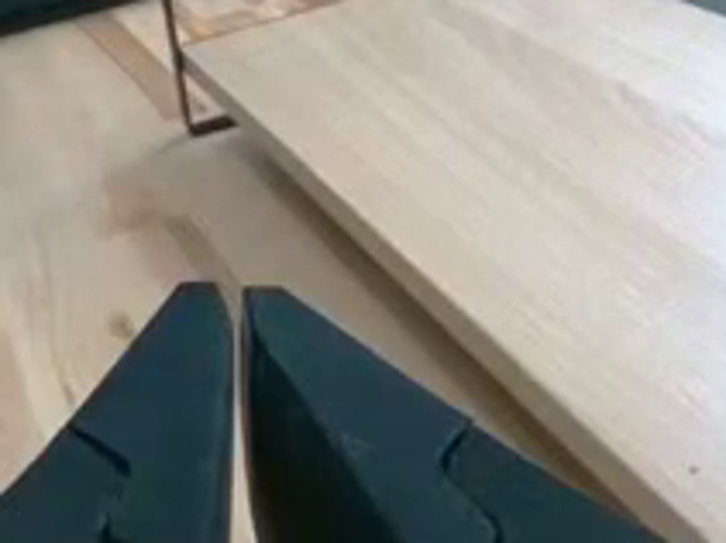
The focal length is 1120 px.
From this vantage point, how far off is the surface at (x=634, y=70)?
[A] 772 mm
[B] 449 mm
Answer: [B] 449 mm
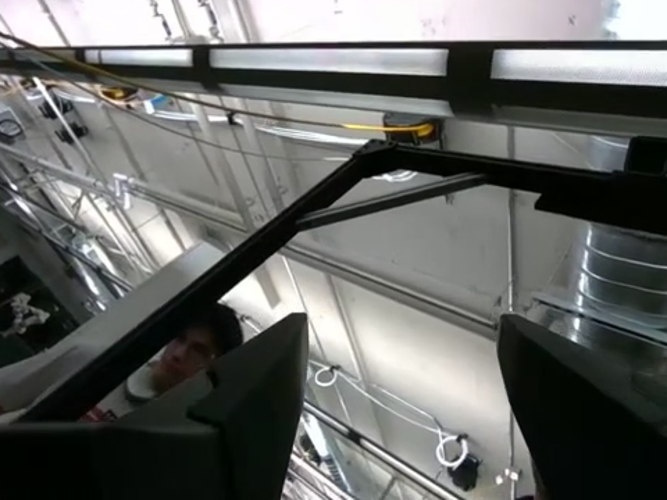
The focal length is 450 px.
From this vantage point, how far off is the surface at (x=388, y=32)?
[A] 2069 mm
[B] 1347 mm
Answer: [A] 2069 mm
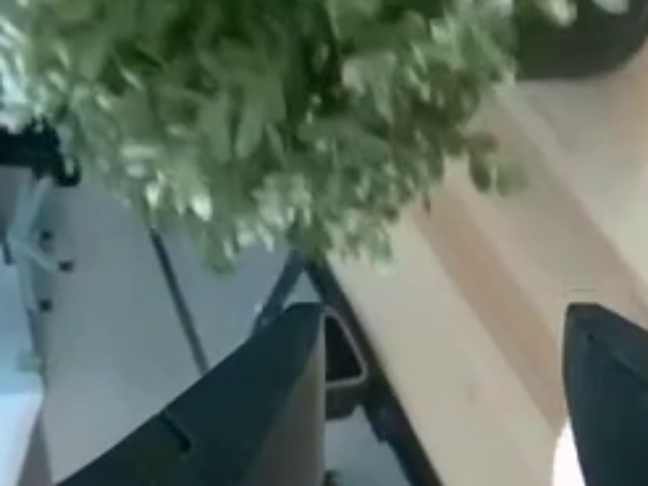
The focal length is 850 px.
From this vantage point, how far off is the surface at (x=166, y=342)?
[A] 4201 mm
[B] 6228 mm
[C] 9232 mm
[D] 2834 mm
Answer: [D] 2834 mm
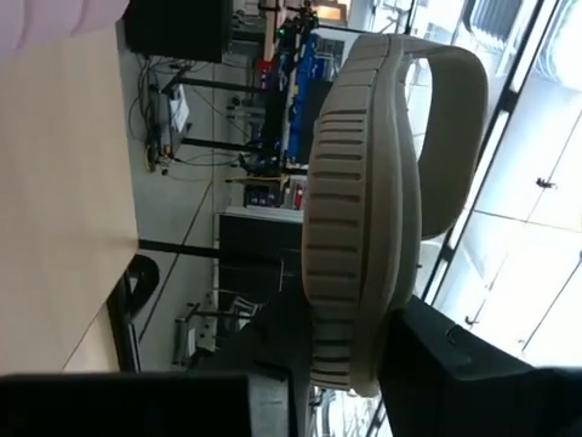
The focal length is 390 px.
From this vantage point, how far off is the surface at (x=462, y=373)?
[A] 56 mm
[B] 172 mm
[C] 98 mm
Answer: [A] 56 mm
